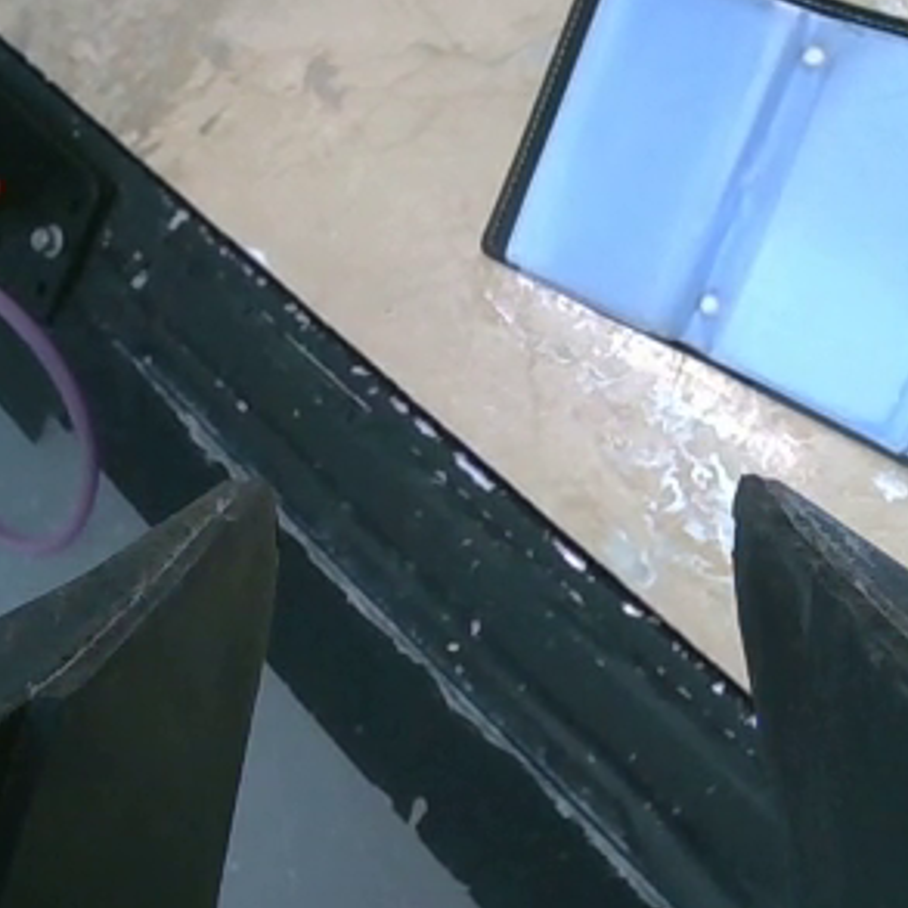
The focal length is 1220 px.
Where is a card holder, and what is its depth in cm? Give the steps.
Location: (825, 193)
Edges: (760, 386), (901, 22)
Size in the image = √((901 - 760)² + (386 - 22)²) = 390 px
True size ≈ 10.0 cm
Depth = focal length · true size / size in the image = 1220 · 10.0 / 390 = 31.3 cm
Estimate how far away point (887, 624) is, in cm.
9.5
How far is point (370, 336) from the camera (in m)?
0.42
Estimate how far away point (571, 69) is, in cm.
36.5
